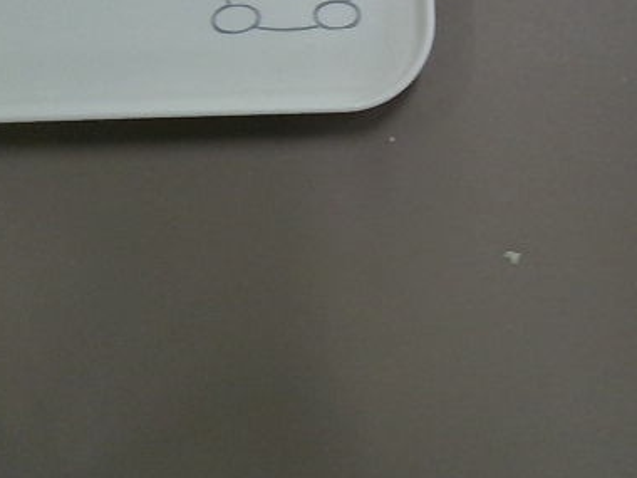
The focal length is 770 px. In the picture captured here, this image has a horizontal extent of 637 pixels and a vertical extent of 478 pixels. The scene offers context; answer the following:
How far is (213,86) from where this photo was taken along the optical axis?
312mm

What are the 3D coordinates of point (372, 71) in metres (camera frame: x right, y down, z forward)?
(0.022, -0.067, 0.307)

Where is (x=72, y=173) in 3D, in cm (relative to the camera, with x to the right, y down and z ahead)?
(-9.9, -2.7, 31.8)

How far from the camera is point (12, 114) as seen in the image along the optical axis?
311 millimetres

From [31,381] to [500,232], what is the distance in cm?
19.4

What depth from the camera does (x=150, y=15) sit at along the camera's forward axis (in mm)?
315

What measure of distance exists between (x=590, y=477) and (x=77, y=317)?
208 mm

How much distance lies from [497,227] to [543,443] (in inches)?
3.32

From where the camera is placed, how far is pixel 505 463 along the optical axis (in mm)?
302

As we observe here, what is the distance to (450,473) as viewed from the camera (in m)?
0.303

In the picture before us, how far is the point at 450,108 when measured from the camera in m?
0.305

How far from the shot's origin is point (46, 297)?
31.8 cm

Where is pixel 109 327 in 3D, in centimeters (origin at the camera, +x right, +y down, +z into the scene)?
(-8.2, 3.5, 31.6)

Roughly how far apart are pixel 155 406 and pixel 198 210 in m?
0.078

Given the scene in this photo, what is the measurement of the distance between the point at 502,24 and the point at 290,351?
15.5 cm

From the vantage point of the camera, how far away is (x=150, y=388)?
0.314 m

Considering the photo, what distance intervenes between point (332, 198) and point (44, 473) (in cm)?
15.5

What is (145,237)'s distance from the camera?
31.5 centimetres
